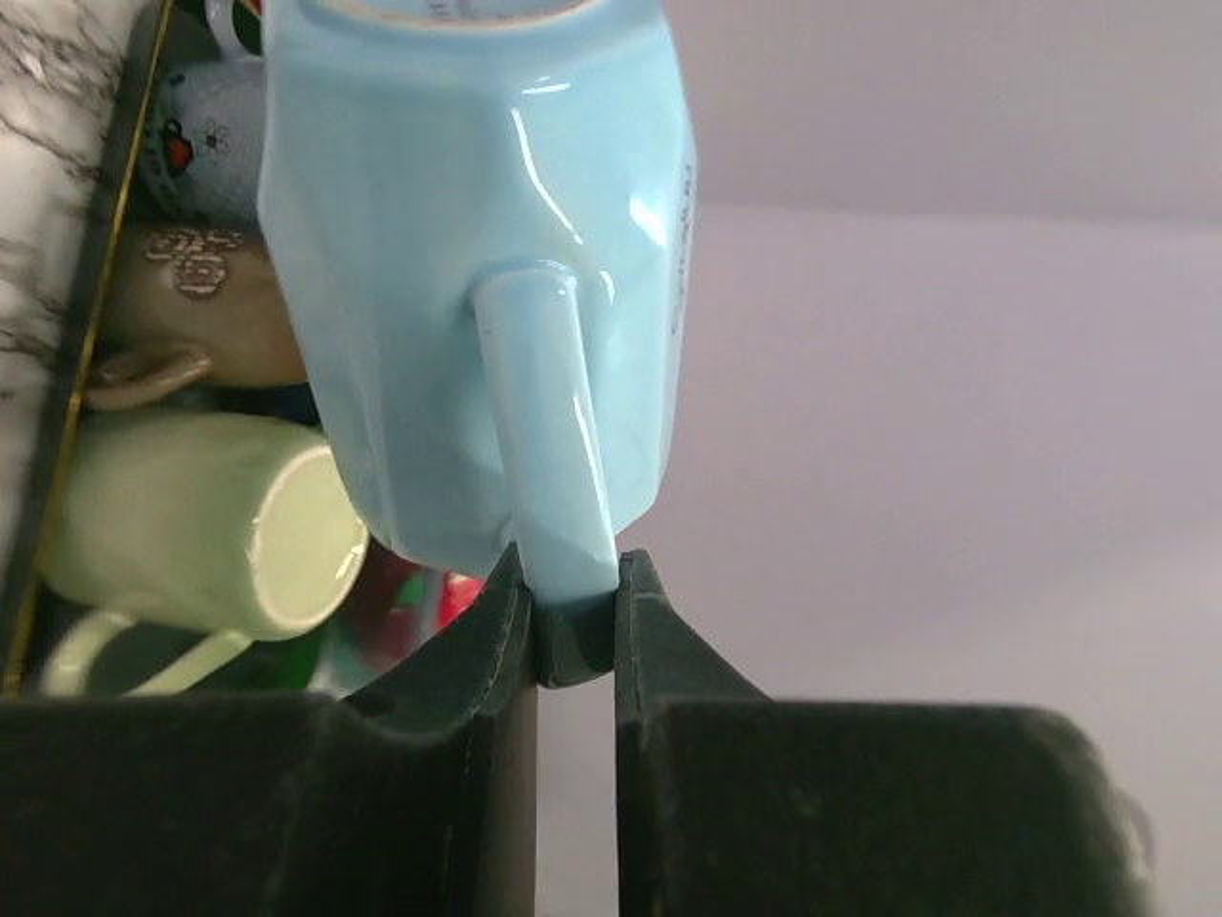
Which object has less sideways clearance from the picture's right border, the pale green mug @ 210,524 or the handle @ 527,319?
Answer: the handle
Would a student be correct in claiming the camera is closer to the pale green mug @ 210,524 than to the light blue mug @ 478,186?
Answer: no
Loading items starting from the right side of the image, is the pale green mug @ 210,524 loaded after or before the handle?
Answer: after
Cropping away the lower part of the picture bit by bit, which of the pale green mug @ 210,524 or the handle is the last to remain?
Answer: the handle
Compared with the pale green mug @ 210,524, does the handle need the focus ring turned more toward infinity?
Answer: no
